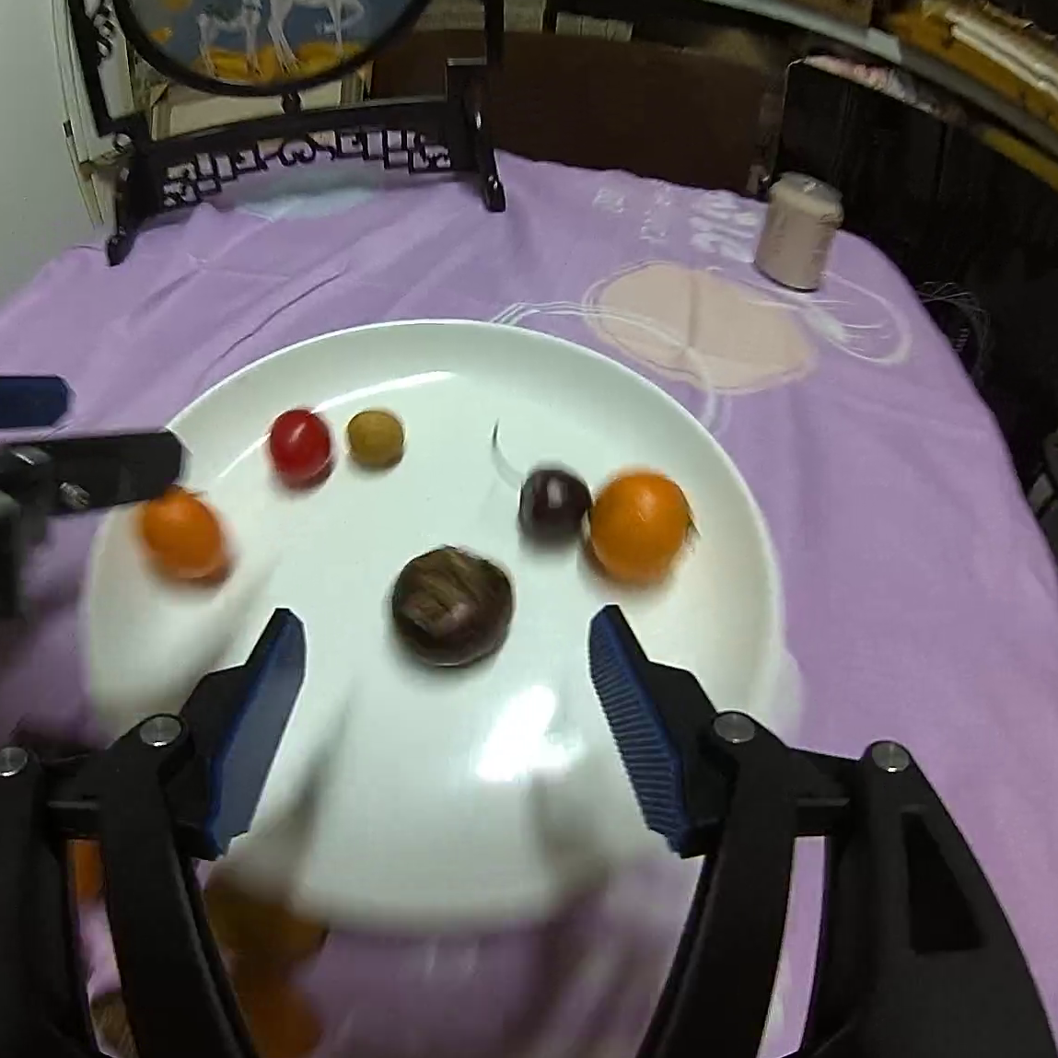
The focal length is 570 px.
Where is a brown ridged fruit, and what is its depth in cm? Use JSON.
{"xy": [453, 617], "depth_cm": 17.2}
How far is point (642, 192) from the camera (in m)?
0.520
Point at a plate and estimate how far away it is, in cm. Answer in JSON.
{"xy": [421, 353], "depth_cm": 27.5}
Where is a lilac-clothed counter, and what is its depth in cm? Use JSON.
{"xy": [872, 517], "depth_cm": 22.4}
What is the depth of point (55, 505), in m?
0.095
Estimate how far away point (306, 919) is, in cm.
11.3
